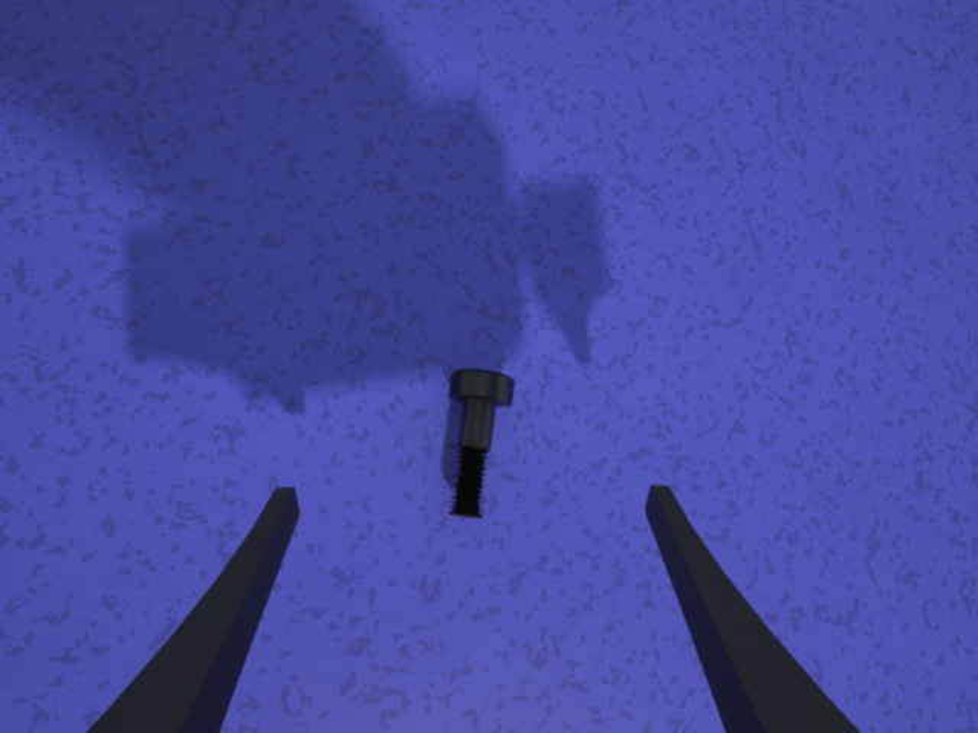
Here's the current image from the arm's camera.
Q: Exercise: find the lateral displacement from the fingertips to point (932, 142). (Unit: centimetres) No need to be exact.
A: It's 23 cm right.
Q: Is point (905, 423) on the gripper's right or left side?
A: Point (905, 423)? right.
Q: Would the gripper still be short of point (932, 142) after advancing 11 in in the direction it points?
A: No.
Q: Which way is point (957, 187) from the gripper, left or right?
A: Confirmed: right.
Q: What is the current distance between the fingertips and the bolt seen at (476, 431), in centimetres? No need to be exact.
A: Close to 3 cm.
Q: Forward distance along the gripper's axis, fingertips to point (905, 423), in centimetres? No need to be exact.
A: It's 7 cm.
